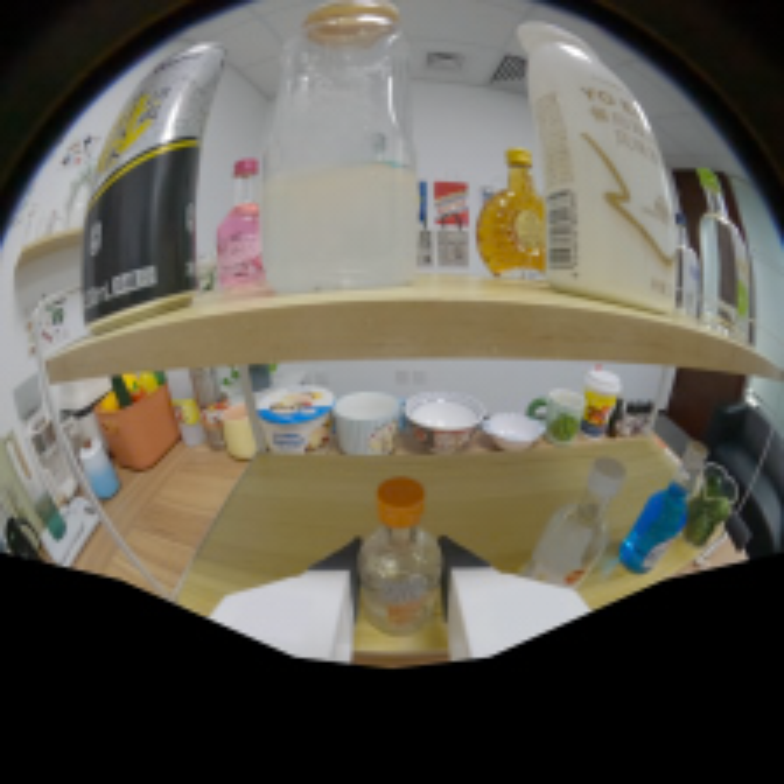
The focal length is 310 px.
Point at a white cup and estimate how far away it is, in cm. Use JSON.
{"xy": [369, 421], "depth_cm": 49.8}
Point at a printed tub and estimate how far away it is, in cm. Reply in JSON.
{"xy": [295, 421], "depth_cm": 48.5}
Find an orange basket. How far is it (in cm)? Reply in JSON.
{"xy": [141, 425], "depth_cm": 45.3}
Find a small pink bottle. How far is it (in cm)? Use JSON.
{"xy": [243, 225], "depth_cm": 15.9}
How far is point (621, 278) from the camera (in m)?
0.061
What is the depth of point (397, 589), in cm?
10.0
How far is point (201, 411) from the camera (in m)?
0.534
